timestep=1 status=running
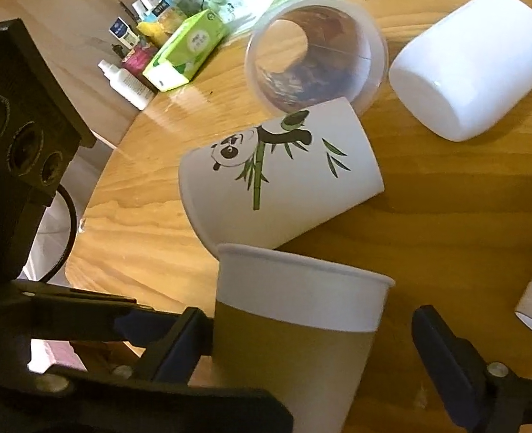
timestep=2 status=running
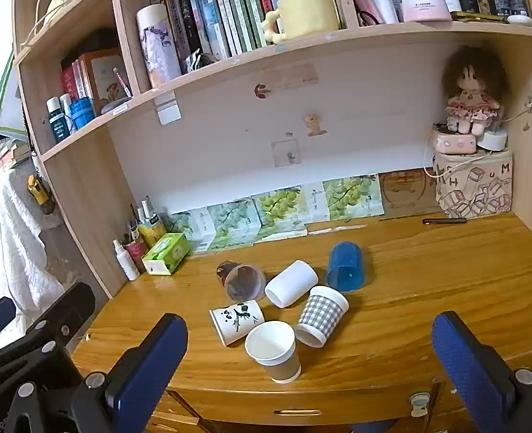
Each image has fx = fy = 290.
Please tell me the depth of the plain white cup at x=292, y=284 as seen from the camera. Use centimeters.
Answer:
54 cm
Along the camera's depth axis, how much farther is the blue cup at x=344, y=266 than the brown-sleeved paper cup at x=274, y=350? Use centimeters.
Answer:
14 cm
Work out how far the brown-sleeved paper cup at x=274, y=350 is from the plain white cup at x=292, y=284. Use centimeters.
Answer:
18 cm
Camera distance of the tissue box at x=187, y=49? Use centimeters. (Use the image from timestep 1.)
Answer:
39 cm
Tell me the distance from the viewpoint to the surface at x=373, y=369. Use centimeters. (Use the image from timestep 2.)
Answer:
37 cm
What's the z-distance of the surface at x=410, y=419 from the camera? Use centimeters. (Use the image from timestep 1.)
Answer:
9 cm
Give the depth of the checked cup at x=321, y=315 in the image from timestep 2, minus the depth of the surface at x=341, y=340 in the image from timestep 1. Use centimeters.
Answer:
35 cm
